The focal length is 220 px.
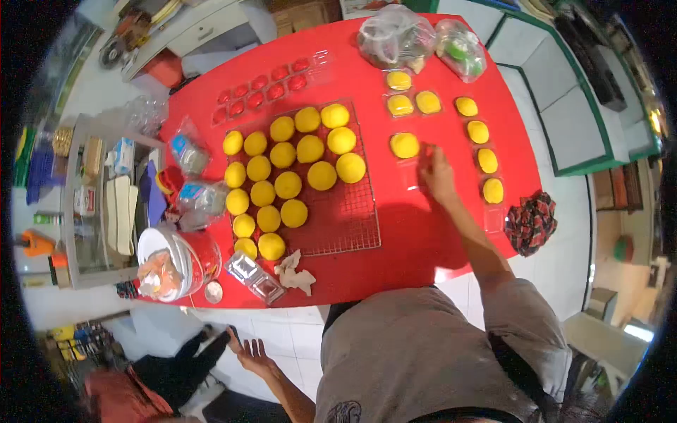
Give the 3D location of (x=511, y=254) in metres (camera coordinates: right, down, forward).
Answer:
(0.486, 0.137, 0.484)

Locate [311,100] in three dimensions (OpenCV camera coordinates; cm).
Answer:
(-9.2, -29.8, 55.3)

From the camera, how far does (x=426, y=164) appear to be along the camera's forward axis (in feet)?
1.577

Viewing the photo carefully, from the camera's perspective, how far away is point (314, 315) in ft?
4.270

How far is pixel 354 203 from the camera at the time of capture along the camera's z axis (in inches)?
20.75

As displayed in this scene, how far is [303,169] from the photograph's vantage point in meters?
0.558

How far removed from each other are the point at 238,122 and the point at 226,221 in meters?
0.301

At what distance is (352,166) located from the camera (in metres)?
0.504

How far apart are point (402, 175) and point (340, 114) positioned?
0.220 metres

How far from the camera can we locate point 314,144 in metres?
0.522

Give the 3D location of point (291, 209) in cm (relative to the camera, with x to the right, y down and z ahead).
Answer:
(-13.2, 0.5, 52.9)

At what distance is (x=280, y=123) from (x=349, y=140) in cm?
19.4

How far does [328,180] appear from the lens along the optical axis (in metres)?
0.516

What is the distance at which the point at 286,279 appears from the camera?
1.680 ft

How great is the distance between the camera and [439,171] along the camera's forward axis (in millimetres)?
441

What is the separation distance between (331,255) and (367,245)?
0.090m

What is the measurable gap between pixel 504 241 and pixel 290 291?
1.995 ft

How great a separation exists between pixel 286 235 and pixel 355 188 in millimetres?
209
